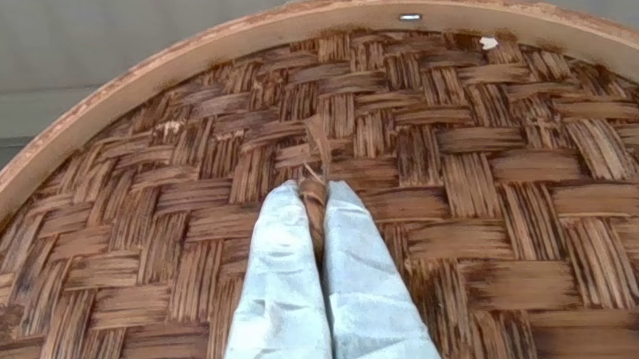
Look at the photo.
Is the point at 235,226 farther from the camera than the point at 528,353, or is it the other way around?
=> point at 235,226
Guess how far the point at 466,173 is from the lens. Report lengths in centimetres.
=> 18.1
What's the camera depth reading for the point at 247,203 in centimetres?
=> 18.3
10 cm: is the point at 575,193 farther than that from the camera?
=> yep
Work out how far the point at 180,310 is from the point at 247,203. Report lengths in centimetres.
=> 4.6
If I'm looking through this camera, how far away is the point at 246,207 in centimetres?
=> 18.2
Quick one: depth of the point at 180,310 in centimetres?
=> 15.6
